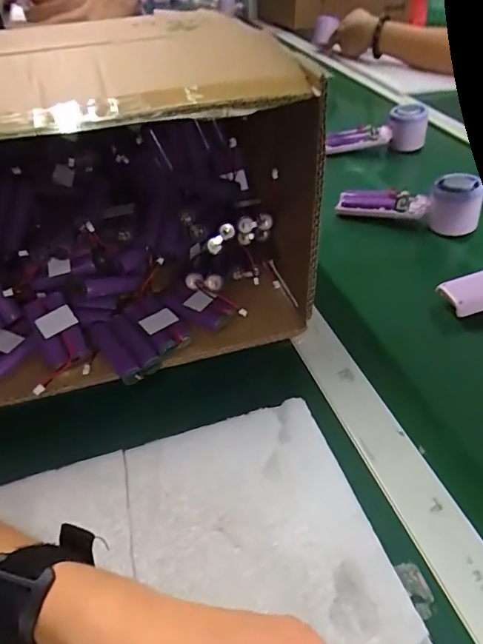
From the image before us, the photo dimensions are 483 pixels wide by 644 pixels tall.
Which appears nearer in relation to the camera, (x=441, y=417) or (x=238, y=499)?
(x=238, y=499)

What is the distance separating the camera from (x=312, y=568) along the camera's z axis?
282 millimetres

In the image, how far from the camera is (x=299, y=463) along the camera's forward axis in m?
0.330

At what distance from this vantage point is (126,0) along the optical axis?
3.417 feet

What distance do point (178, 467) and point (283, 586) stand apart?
0.102m

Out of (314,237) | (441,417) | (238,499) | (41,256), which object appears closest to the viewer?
(238,499)

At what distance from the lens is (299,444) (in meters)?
0.341

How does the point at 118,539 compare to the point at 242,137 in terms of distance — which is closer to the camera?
the point at 118,539

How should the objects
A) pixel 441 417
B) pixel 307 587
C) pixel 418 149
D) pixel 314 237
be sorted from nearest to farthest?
1. pixel 307 587
2. pixel 314 237
3. pixel 441 417
4. pixel 418 149

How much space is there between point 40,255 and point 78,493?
216mm

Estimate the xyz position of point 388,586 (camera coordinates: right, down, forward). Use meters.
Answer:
(0.085, 0.152, 0.272)

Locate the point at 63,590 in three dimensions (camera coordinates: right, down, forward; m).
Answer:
(-0.082, 0.123, 0.217)

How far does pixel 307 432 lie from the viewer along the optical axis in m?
0.346

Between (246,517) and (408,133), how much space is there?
65.9 cm

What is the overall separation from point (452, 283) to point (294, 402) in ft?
0.718

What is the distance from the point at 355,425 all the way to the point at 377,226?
300 mm

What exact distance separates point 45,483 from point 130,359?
11.2 centimetres

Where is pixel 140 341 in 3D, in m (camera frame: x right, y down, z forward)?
(-0.088, 0.017, 0.411)

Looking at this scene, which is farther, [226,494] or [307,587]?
[226,494]

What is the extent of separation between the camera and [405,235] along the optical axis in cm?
57.5

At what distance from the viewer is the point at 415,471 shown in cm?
33.8

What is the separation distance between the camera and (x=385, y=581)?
0.274 m

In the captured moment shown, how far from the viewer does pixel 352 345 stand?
54.2 cm
